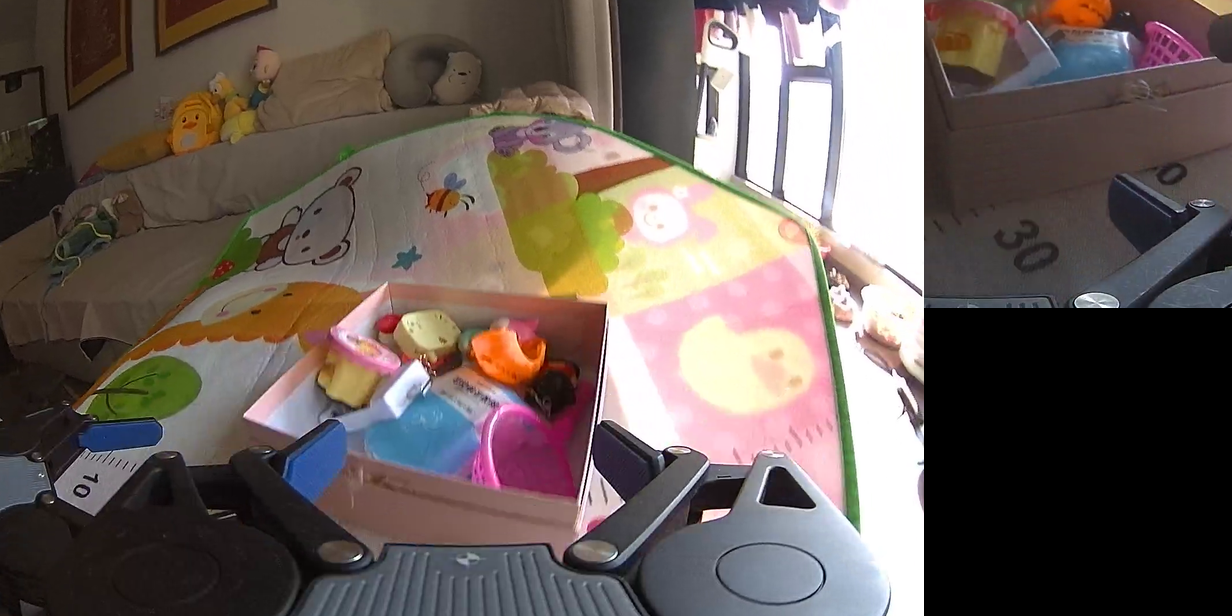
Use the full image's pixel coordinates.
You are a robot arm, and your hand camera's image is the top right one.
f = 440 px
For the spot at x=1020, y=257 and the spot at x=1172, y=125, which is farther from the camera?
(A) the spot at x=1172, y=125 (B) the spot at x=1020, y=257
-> A
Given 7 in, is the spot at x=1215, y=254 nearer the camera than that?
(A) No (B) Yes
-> B
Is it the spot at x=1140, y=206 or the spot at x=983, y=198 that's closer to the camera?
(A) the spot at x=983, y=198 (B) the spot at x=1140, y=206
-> B
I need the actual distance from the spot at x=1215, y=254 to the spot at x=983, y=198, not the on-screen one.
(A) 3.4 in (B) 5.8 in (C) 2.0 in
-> B
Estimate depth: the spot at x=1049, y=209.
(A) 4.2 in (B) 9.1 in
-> B
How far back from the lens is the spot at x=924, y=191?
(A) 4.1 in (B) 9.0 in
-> B
